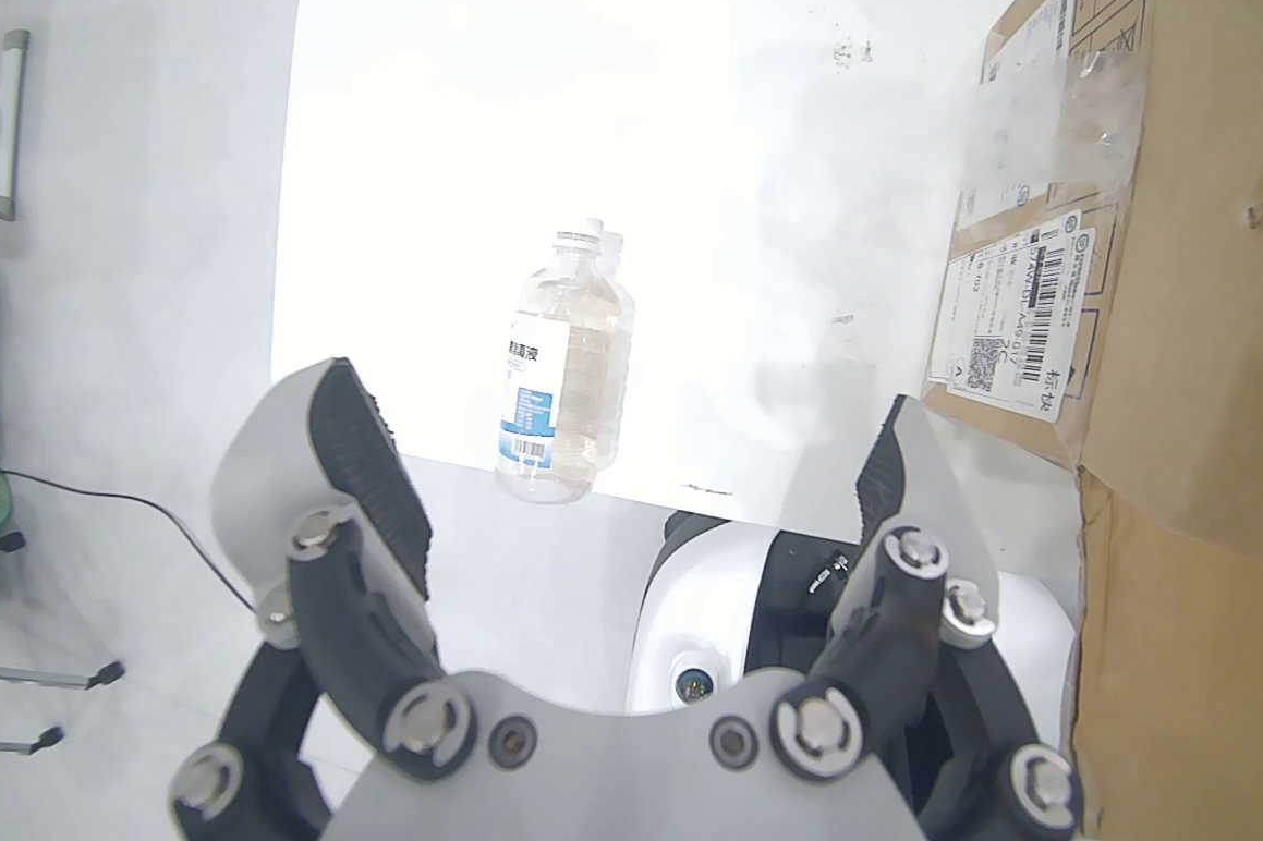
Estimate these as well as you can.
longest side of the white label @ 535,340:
8.9 cm
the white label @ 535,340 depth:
31.2 cm
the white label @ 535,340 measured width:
3.4 cm
